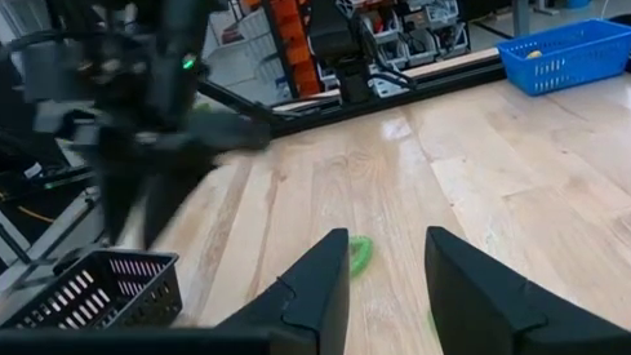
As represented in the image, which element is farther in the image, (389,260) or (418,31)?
(418,31)

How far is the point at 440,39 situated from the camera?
2196mm

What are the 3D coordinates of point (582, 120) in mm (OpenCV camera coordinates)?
(307, -65, 456)

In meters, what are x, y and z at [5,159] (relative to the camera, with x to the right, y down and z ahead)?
(-0.518, -0.031, 0.731)

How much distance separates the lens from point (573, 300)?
0.263 m

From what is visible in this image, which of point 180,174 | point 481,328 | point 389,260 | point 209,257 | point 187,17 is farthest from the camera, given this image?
point 209,257

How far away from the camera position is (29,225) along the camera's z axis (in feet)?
8.585

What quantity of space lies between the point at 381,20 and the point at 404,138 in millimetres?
1870

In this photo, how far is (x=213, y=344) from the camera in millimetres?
36

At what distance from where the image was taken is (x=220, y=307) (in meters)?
0.365

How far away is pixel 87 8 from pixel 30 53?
0.153ft

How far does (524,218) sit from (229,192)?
0.364m

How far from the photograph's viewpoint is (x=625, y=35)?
49.6cm

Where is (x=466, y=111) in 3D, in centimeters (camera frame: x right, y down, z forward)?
(21.1, -9.2, 56.8)

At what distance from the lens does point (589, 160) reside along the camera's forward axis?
1.271ft

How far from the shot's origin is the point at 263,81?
300.6 cm

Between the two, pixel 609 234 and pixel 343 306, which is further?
pixel 609 234

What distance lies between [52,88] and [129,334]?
0.260 meters

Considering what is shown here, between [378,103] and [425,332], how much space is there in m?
0.441

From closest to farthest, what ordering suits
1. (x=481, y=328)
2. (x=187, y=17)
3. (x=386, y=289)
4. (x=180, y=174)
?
(x=481, y=328) < (x=187, y=17) < (x=180, y=174) < (x=386, y=289)

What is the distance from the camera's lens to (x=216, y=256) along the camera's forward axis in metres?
0.437

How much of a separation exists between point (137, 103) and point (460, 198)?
290 mm

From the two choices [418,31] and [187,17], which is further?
[418,31]
